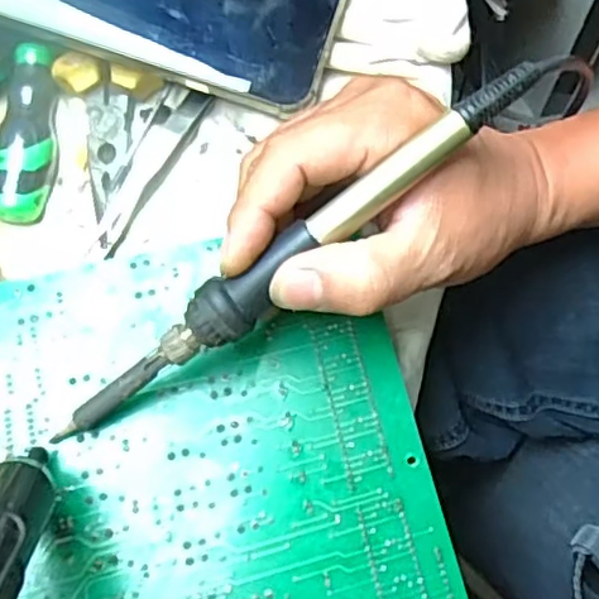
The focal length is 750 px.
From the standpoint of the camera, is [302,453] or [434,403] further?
[434,403]

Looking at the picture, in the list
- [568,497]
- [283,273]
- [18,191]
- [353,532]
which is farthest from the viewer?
[568,497]

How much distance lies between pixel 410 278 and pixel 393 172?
37 mm

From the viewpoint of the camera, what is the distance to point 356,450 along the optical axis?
0.930 feet

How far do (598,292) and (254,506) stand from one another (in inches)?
7.83

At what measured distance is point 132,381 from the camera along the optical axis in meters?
0.271

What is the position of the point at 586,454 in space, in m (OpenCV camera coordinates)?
(0.161, 0.086, 0.413)

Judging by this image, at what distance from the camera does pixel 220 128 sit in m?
0.328

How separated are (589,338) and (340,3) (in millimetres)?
205

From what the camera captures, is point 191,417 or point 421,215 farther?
point 191,417

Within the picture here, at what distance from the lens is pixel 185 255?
304mm

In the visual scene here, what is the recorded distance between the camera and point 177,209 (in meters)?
0.315

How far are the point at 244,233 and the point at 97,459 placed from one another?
10.0 cm

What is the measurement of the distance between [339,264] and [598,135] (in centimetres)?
13.2

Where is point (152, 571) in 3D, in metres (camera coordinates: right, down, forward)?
(-0.050, 0.093, 0.270)

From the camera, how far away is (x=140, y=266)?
0.990 ft

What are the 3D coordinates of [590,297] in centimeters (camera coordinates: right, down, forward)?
(14.5, -0.1, 36.1)

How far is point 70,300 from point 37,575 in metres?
0.097

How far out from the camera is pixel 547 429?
400 millimetres

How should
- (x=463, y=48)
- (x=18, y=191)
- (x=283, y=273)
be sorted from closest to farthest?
1. (x=283, y=273)
2. (x=18, y=191)
3. (x=463, y=48)

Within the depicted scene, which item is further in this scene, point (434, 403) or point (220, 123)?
point (434, 403)

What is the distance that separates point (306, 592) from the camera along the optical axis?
0.882 feet

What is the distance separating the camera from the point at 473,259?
0.879ft
